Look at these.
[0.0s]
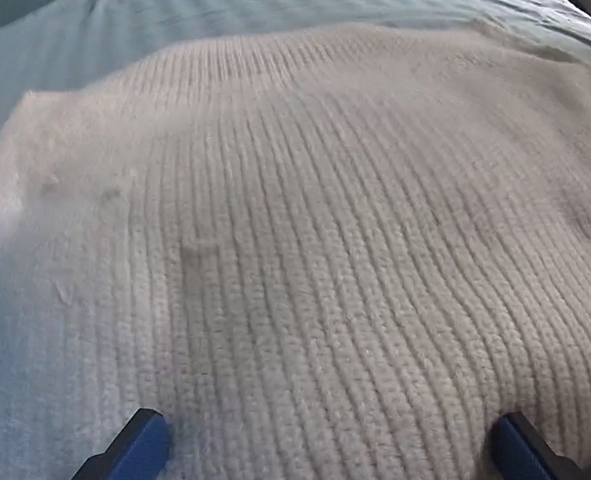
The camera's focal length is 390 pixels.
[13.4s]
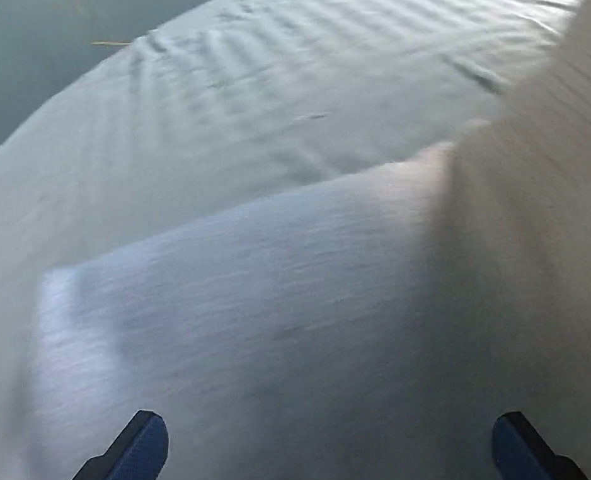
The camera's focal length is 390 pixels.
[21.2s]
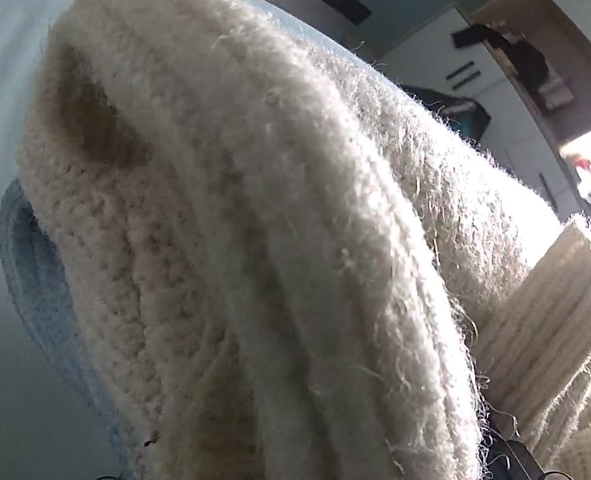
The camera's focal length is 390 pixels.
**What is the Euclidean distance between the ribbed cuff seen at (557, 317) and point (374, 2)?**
About 177.8 centimeters.

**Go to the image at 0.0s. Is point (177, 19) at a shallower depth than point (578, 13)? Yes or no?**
Yes

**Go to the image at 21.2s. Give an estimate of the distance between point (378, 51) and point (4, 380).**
195.5 centimeters or so.

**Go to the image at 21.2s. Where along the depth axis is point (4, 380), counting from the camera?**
Roughly 14.7 centimeters from the viewpoint.

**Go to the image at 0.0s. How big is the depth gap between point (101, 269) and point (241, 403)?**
I'd say 3.1 centimeters.

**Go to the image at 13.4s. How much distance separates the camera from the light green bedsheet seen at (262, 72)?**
Approximately 38.8 centimeters.

